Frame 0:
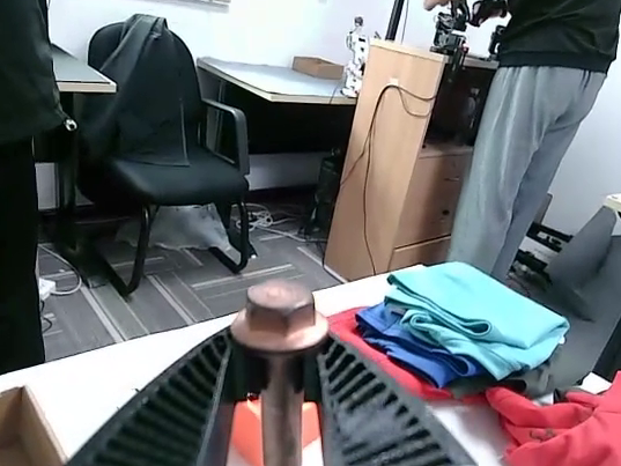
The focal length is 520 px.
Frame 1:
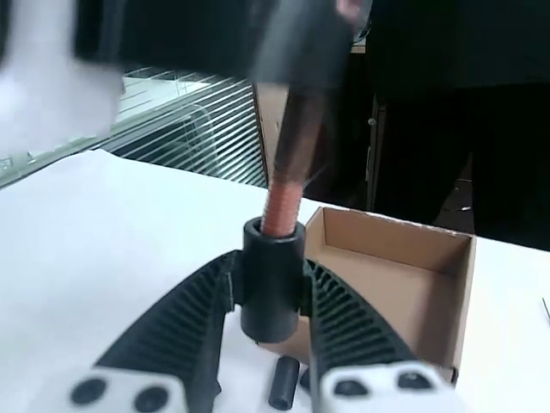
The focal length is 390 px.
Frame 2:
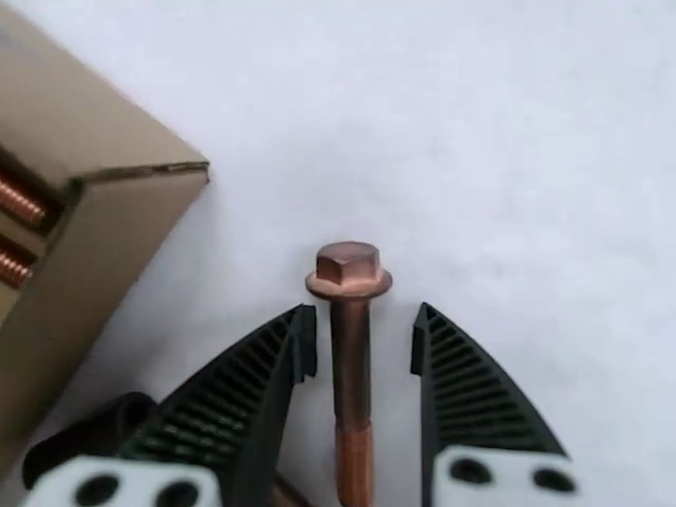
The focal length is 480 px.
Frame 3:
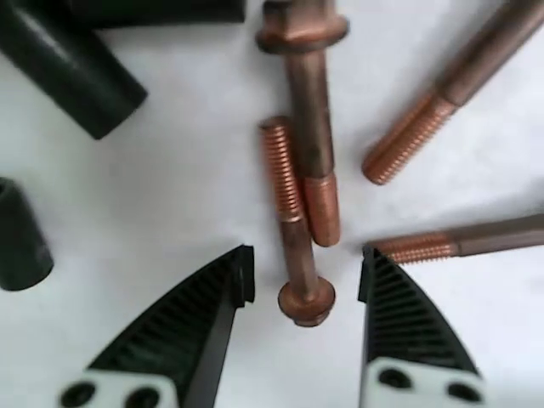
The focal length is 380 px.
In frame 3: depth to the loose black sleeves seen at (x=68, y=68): 0.3 ft
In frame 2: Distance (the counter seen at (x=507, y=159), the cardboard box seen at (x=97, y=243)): 0.3 ft
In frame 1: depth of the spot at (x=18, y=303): 1.3 ft
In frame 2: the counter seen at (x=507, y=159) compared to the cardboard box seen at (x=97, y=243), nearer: the cardboard box
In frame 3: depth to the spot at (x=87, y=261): 0.5 ft
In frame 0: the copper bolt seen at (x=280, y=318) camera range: 0.4 ft
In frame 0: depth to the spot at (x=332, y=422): 0.3 ft
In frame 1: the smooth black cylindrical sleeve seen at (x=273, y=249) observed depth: 0.4 ft
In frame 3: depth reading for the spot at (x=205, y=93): 0.3 ft
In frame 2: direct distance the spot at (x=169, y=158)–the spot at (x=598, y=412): 0.4 ft
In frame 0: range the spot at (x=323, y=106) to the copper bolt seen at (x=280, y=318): 7.5 ft
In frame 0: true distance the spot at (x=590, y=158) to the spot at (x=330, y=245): 4.0 ft
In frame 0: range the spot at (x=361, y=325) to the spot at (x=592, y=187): 6.9 ft
